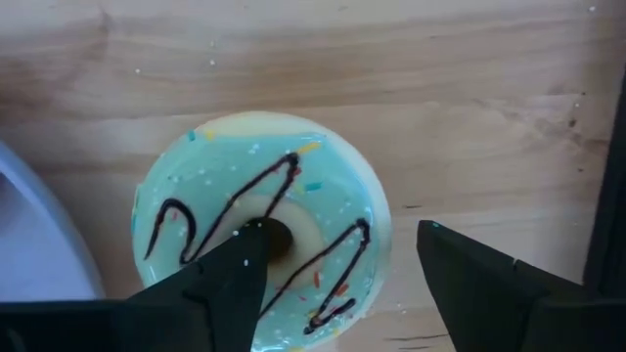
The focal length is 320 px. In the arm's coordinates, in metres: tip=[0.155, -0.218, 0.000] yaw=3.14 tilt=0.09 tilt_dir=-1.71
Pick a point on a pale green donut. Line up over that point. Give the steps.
Pale green donut: pixel (328, 200)
Spot straight below the gripper: (342, 232)
Gap right in the picture ≈ -0.006 m
Gap up in the picture ≈ 0.016 m
Picture right, in the arm's axes = (cos(yaw), sin(yaw)) = (cos(3.14), sin(3.14)) = (-1.000, 0.002)
Picture up, in the arm's axes = (-sin(yaw), cos(yaw)) = (-0.002, -1.000)
Move = gap right × picture right + gap up × picture up = -0.006 × (-1.000, 0.002) + 0.016 × (-0.002, -1.000) = (0.006, -0.016) m
New position = tip + move = (0.155, -0.218) + (0.006, -0.016) = (0.161, -0.234) m
Length of the move = √(0.006² + (-0.016)²) = 0.017 m
Lined up before the move (within 0.02 m)? 0.017 < 0.02, so yes
